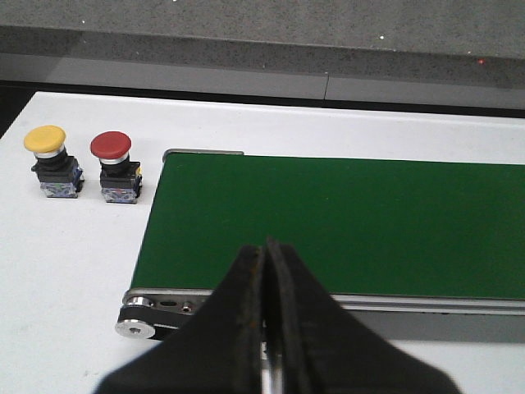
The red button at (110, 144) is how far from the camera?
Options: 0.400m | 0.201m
0.400m
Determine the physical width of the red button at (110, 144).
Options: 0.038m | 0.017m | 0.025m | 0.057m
0.038m
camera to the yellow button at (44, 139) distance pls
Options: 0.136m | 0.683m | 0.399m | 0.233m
0.399m
